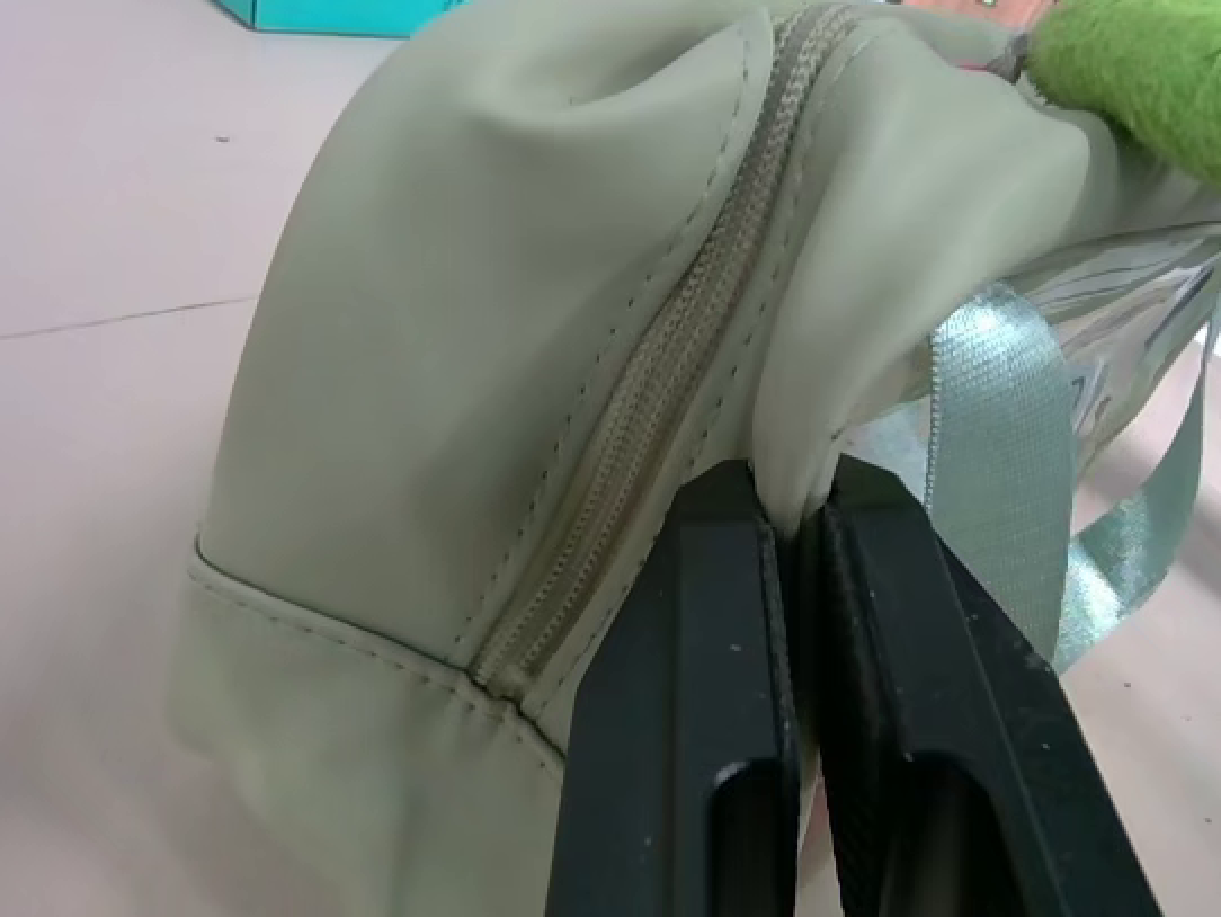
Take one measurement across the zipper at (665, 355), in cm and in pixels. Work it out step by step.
Physical size ≈ 9.1 cm
Opposite edges: (506, 694), (830, 8)
Size in the image = √((830 − 506)² + (694 − 8)²) = 759 px
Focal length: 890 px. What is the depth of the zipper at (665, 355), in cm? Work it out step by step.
Distance from the camera = focal length × physical size ÷ size in the image = 890 × 9.1 ÷ 759 = 10.7 cm
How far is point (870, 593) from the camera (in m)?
0.069
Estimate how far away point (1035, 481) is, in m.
0.112
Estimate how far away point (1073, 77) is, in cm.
11.4
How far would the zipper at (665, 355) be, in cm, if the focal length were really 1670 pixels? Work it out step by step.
Distance from the camera = focal length × physical size ÷ size in the image = 1670 × 9.1 ÷ 759 = 20.0 cm
